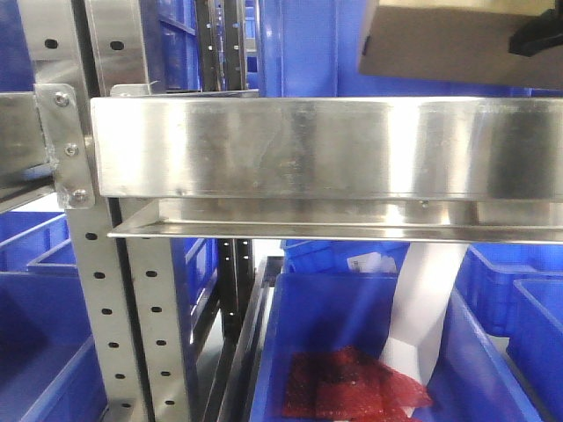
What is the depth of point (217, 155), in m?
0.298
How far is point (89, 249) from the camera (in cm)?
47.9
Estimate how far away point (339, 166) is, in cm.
29.5
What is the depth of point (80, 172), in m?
0.443
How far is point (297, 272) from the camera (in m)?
0.964
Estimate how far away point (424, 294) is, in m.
0.852
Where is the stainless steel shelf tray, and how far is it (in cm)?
(416, 169), 29.3 cm
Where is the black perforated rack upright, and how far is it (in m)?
(221, 25), 1.010 m
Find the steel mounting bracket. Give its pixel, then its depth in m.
(61, 120), 0.419 m
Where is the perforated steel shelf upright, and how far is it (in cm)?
(133, 317), 51.4 cm
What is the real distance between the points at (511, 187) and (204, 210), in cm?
22.2
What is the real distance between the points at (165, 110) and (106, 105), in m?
0.041
